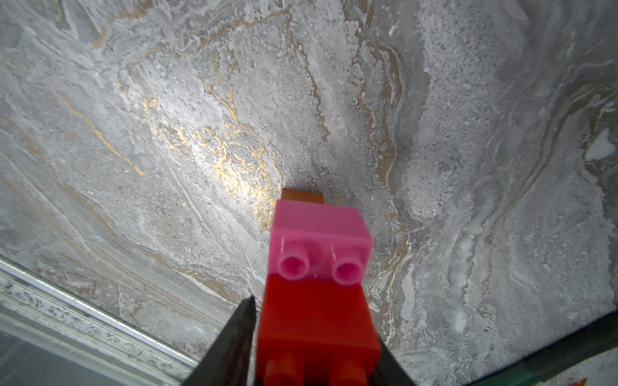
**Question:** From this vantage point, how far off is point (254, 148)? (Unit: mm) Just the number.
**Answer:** 153

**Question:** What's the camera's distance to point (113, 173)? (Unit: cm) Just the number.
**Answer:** 15.6

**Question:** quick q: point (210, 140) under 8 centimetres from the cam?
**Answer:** No.

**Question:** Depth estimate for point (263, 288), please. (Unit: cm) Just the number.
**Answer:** 20.5

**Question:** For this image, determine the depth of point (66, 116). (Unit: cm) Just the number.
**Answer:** 14.0

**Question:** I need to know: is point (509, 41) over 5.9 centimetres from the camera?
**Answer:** Yes.

